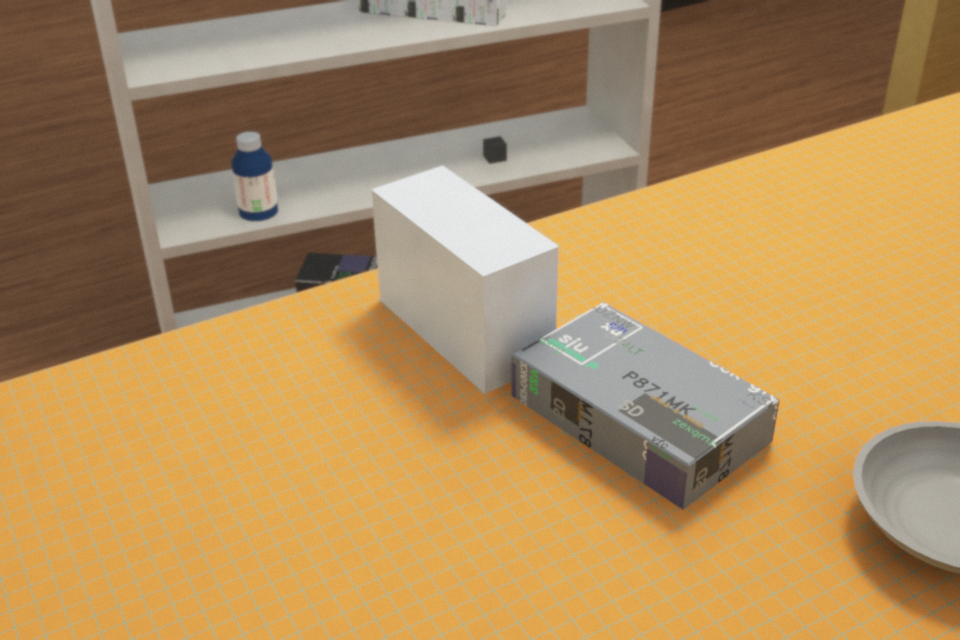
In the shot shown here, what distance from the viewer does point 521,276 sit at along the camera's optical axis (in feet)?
1.586

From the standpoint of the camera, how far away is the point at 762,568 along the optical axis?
16.62 inches

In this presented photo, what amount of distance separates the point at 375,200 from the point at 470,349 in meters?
0.085

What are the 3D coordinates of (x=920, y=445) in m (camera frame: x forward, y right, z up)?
(0.457, 0.172, -0.049)

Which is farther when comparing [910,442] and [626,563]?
[910,442]

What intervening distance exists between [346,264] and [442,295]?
1.265m

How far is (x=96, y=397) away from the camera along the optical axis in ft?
1.664

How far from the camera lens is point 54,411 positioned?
0.500m

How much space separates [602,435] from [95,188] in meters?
1.848

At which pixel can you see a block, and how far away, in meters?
[464,273], 0.483 meters

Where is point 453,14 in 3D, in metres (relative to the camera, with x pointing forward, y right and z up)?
(1.524, -0.035, 0.399)

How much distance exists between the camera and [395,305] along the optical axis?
0.552 meters

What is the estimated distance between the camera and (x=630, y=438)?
452 mm

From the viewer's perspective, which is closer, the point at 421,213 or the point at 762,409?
the point at 762,409

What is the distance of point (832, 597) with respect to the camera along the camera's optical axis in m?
0.411

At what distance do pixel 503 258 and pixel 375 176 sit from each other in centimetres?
119.7

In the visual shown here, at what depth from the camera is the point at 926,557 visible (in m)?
0.403

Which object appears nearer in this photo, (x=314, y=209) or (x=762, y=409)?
(x=762, y=409)
